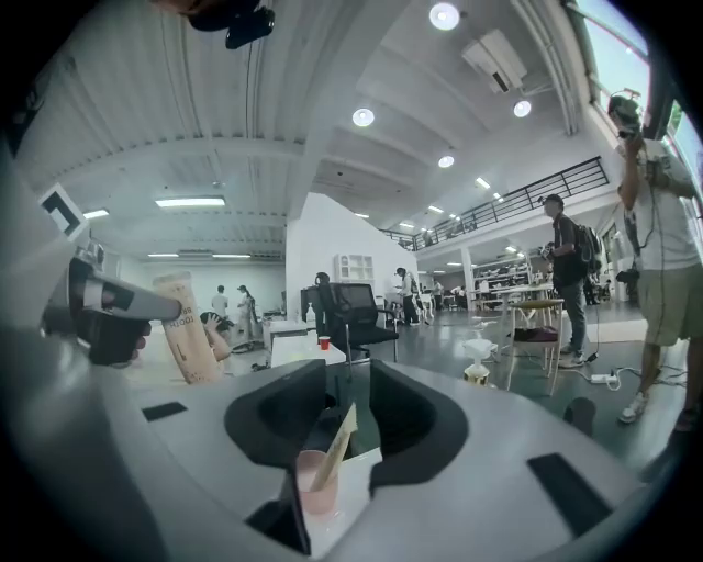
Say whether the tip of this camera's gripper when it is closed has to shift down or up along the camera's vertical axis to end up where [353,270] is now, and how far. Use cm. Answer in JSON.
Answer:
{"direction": "up", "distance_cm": 22.9}

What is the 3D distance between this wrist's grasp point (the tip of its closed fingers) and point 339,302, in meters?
1.741

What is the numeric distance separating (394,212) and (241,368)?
8267mm

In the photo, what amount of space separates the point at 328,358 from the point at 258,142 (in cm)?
221.3

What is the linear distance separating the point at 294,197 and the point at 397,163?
202.48 inches

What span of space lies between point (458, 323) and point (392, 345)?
6.940 ft

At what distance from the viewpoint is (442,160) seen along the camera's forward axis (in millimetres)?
4062

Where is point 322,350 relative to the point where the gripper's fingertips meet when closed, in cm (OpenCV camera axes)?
(-16.7, 41.5, 90.1)

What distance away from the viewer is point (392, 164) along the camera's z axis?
5.486 meters

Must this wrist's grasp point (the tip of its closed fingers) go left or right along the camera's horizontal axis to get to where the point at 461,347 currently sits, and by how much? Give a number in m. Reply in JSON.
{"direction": "right", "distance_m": 1.564}

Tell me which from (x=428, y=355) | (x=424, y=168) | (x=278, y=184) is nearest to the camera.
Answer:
(x=428, y=355)

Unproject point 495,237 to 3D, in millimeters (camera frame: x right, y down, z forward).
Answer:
(4379, -1203, 3965)

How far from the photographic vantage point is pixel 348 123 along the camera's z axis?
390.4cm

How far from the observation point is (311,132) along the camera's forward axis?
1286mm

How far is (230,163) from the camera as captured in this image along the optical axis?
65.13 inches

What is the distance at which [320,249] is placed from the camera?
3784 millimetres

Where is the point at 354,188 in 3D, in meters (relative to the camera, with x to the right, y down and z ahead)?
(0.201, -3.850, 6.640)

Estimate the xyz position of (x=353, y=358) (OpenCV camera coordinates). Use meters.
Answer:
(0.045, 1.025, 1.987)

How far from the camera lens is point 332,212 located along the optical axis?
409.4cm

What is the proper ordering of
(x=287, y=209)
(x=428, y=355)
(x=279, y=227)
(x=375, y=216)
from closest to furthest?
(x=428, y=355) → (x=287, y=209) → (x=279, y=227) → (x=375, y=216)

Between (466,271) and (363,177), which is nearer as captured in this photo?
(466,271)

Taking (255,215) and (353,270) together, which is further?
(353,270)

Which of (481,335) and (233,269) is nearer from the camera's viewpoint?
(481,335)

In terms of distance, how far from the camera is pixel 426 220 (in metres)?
7.861

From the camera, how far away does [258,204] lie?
8.879 ft

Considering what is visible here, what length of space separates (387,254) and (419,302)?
1599 mm

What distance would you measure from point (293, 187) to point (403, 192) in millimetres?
6358
